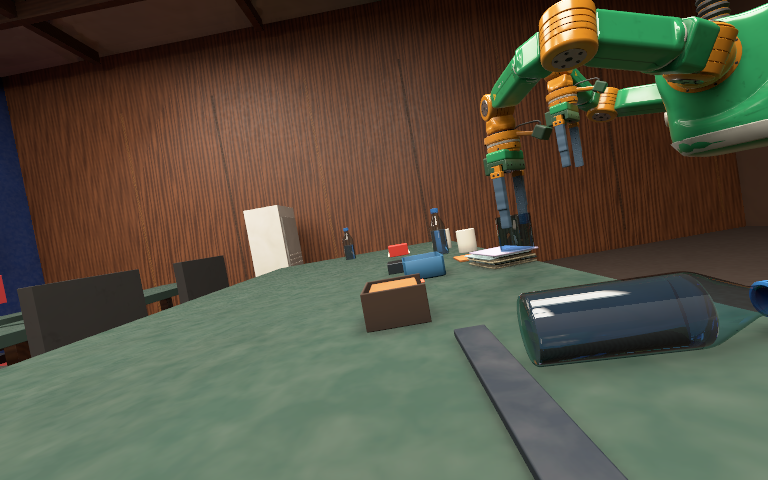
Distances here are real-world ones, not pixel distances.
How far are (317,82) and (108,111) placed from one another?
329.3 cm

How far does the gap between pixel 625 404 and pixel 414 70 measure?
571.2cm

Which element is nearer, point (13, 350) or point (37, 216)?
point (13, 350)

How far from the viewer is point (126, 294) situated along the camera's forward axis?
1514mm

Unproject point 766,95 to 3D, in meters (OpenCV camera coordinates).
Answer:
(0.569, -0.215, 0.521)

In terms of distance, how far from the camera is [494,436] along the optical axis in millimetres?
236

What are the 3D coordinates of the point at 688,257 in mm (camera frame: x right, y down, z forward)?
(3401, 195, 3912)

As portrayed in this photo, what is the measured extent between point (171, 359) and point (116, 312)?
1150 millimetres

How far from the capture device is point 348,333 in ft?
1.796

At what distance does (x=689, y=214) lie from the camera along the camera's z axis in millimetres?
5246

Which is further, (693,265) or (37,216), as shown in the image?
(37,216)

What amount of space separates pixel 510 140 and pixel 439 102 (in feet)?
16.506

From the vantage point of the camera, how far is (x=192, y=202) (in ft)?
17.892

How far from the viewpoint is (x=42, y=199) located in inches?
217.31

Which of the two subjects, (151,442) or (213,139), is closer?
(151,442)

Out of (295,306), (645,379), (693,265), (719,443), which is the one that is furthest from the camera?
(693,265)

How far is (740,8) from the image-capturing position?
4784 mm

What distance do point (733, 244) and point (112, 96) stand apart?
875.7 centimetres

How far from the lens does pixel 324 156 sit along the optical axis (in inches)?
211.40

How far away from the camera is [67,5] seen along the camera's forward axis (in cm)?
404.5

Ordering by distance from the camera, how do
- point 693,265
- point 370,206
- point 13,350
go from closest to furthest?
point 13,350, point 693,265, point 370,206

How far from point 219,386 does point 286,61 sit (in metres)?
5.847

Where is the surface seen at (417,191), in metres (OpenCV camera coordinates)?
(0.512, -0.741, 5.348)
